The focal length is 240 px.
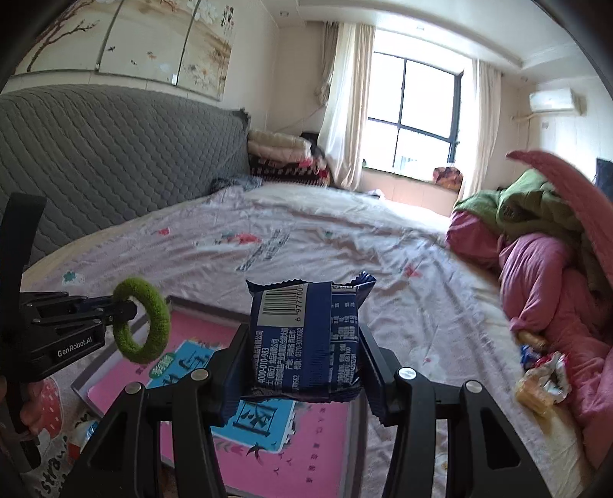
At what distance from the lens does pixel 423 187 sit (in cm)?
250.1

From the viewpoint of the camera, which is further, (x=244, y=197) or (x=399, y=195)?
(x=399, y=195)

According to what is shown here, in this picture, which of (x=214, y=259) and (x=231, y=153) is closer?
(x=214, y=259)

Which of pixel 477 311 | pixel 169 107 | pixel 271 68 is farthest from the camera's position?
pixel 271 68

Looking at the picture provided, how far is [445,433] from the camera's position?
7.30 inches

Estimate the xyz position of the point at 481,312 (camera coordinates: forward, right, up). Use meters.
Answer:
(0.421, 0.406, -0.101)

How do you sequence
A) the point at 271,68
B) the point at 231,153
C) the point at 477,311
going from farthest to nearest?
the point at 271,68 → the point at 231,153 → the point at 477,311

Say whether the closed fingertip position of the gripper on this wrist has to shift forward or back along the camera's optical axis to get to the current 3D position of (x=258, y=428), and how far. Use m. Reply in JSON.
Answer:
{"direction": "forward", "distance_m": 0.061}

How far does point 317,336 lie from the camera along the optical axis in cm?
9.3

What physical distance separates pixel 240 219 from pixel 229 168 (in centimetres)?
92.8

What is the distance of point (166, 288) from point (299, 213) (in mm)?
597

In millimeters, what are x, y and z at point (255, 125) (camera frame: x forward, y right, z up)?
(2198, -532, 1569)

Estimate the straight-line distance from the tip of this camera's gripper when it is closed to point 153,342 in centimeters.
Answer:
12.9

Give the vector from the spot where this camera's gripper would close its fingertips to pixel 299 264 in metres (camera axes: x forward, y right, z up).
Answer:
(0.404, -0.012, 0.045)

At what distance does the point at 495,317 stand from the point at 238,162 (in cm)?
174.2

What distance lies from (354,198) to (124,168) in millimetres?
1300

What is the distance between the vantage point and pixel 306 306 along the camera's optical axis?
10.2 cm

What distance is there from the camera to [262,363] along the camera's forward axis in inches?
3.56

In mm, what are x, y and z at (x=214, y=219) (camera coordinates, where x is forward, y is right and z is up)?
(727, -297, 162)

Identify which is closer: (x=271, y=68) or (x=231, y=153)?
(x=231, y=153)

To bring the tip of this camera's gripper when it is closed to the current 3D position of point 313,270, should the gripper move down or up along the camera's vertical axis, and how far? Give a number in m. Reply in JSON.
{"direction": "up", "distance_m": 0.031}

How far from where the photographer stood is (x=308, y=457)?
6.48 inches

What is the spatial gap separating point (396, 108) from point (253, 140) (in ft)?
7.811

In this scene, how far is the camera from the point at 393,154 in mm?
2972

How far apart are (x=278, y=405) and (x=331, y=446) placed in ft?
0.238

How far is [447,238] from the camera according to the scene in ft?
2.606

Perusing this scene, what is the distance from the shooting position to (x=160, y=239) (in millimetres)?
556
